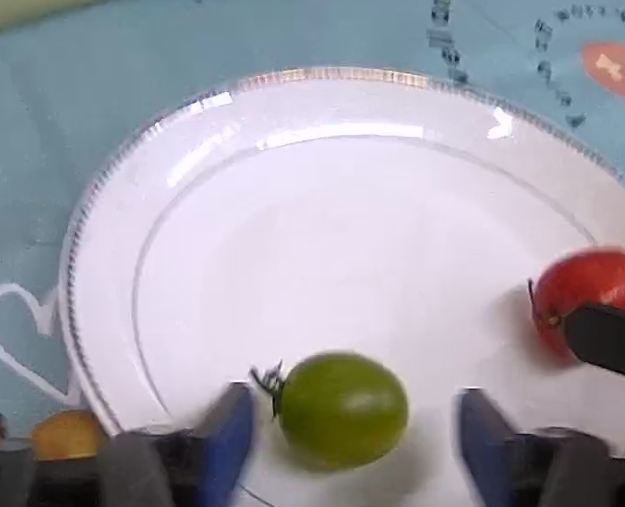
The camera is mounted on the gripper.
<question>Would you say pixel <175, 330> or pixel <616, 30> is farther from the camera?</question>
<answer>In this photo, of pixel <175, 330> and pixel <616, 30>, the more distant one is pixel <616, 30>.</answer>
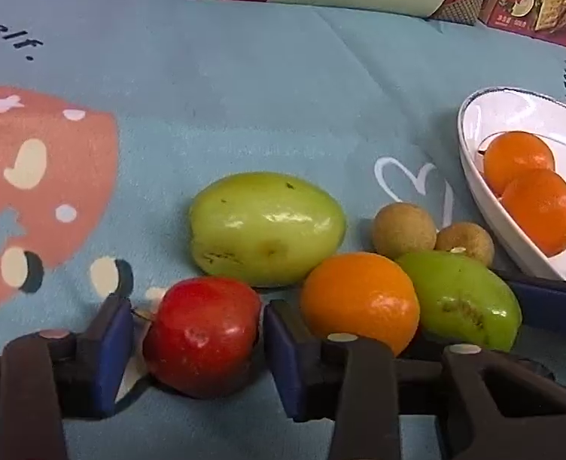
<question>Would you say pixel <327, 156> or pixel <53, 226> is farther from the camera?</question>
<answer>In this photo, of pixel <327, 156> and pixel <53, 226>, the more distant one is pixel <327, 156>.</answer>
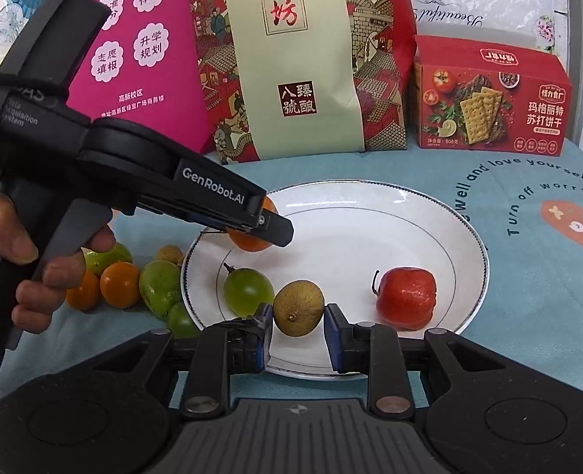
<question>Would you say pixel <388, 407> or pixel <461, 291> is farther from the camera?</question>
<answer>In this photo, of pixel <388, 407> and pixel <461, 291>, the more distant one is pixel <461, 291>.</answer>
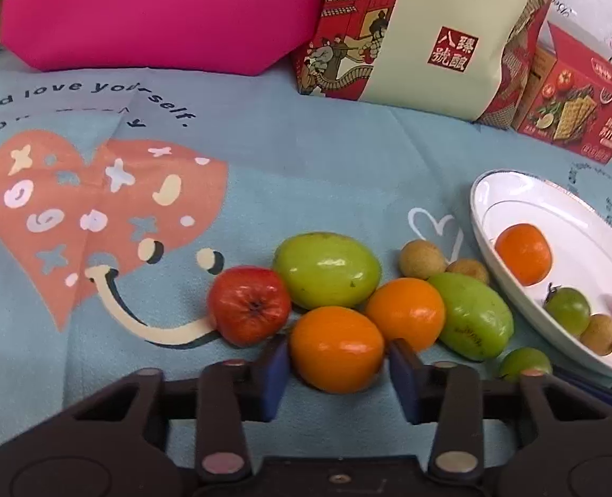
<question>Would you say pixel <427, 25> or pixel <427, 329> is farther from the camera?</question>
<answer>In this photo, of pixel <427, 25> and pixel <427, 329>, the more distant one is pixel <427, 25>.</answer>
